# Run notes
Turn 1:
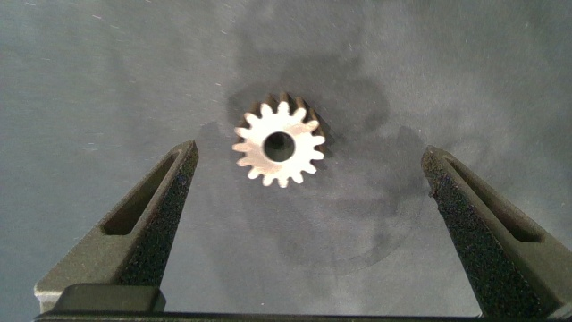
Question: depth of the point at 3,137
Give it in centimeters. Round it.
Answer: 15 centimetres

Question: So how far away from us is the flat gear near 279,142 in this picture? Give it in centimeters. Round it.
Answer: 14 centimetres

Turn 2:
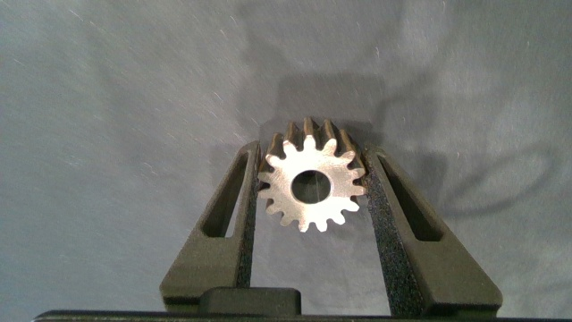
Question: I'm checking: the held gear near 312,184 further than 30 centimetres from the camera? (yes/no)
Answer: no

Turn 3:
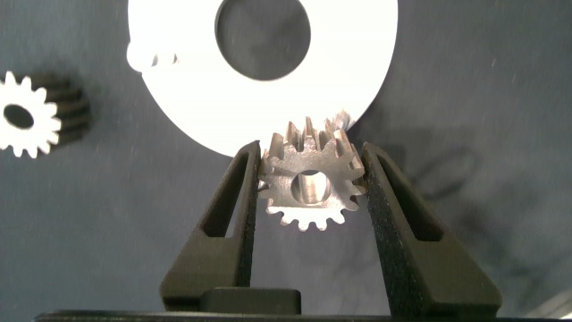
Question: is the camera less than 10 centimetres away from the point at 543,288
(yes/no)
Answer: no

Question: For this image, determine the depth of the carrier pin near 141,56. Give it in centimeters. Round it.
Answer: 13 centimetres

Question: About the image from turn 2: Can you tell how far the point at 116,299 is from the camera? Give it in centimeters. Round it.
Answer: 18 centimetres

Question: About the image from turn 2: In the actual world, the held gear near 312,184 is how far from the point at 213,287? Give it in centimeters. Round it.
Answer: 7 centimetres

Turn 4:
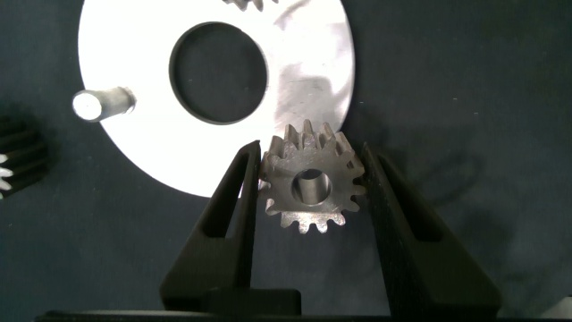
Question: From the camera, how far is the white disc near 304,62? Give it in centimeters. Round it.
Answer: 14 centimetres

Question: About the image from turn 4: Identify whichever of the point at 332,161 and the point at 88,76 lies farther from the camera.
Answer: the point at 88,76

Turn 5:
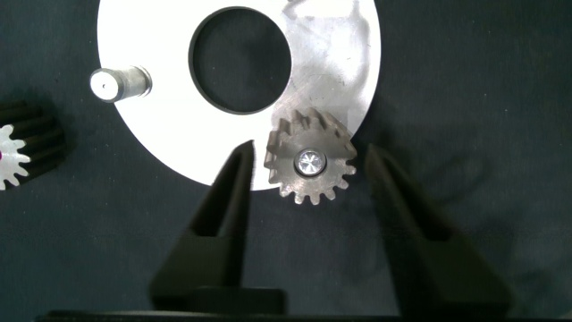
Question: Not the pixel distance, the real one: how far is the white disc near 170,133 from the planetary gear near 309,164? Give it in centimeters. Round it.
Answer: 8 centimetres

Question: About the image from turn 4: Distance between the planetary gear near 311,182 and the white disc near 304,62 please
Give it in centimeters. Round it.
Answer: 6 centimetres

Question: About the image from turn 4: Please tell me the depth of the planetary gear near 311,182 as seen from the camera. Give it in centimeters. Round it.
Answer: 13 centimetres

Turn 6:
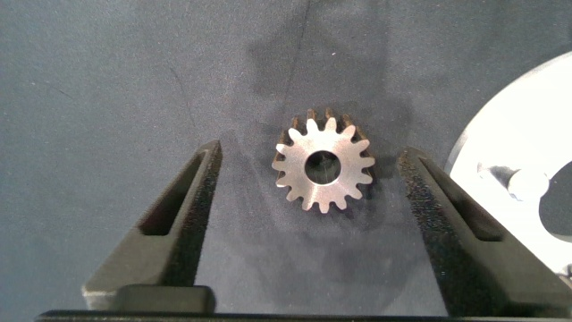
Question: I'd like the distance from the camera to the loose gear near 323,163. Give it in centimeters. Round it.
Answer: 13 centimetres

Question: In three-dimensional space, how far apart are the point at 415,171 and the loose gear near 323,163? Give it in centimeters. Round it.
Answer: 4 centimetres

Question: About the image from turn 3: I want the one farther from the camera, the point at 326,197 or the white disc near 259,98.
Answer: the white disc near 259,98

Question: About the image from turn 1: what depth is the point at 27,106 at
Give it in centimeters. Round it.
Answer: 15 centimetres

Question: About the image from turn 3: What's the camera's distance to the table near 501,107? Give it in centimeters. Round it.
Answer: 17 centimetres

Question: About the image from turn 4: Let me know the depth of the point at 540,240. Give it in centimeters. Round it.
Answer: 19 centimetres

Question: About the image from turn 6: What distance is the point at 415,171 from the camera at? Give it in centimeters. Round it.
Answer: 10 centimetres

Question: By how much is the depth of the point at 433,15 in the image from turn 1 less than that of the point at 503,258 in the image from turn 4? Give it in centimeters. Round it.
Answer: 6 centimetres

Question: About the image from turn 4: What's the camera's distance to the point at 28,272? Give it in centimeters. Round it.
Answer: 19 centimetres

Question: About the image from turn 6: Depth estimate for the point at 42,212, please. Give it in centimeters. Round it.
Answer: 17 centimetres

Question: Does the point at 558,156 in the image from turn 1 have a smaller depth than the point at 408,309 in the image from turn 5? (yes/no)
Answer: no

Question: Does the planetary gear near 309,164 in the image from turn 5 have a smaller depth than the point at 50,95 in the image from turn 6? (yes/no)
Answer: yes

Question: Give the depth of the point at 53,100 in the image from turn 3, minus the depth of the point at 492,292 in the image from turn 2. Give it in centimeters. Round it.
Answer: 8 centimetres

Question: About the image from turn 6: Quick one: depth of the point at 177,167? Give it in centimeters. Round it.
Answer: 15 centimetres

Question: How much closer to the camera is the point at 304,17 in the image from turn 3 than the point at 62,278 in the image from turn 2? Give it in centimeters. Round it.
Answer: 2 centimetres

